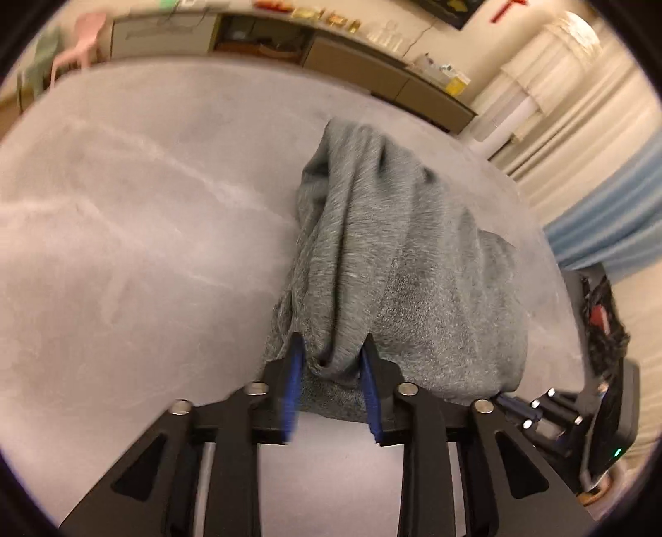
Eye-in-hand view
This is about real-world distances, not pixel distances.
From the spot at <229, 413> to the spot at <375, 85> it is 5.4 ft.
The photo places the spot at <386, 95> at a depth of 4.1 ft.
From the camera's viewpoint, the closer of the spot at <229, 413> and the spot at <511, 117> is the spot at <229, 413>.
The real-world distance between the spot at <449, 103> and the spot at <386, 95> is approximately 1.5 ft.
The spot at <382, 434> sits 0.2 ft from the camera.
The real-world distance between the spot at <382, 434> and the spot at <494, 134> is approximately 6.8 ft.
